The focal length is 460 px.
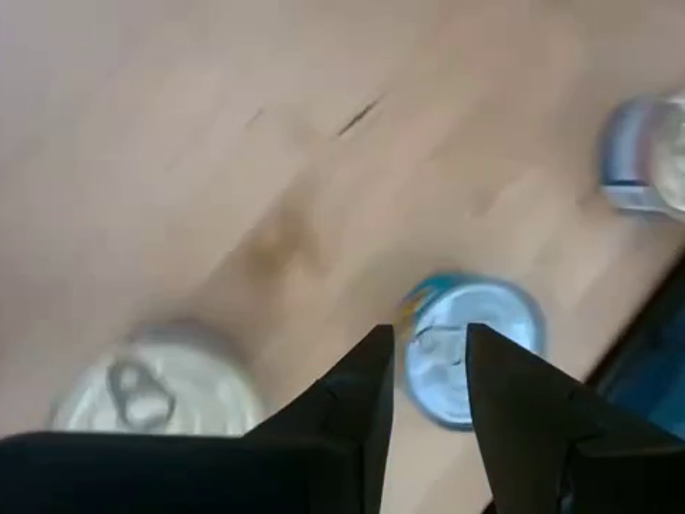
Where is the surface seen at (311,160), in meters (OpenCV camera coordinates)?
(-0.015, -0.050, 0.240)

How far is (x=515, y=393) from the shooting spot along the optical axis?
7.0 centimetres

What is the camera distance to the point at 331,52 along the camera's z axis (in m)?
0.23

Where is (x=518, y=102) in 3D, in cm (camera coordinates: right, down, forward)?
(10.3, -9.0, 26.3)

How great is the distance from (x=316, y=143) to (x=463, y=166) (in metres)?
0.09

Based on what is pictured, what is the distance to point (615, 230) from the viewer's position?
293 mm

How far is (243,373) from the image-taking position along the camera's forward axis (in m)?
0.25

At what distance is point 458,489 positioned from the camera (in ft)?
0.95

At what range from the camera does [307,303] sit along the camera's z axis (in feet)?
0.82

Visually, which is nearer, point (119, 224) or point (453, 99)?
point (119, 224)

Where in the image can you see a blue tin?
(457, 350)

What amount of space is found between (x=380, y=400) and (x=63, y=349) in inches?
8.26

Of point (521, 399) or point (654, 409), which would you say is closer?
point (521, 399)

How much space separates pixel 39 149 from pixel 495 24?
9.36 inches

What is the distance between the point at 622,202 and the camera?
27.9cm

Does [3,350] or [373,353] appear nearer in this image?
[373,353]

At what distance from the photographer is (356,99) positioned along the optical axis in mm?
241

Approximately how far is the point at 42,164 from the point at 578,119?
288 millimetres
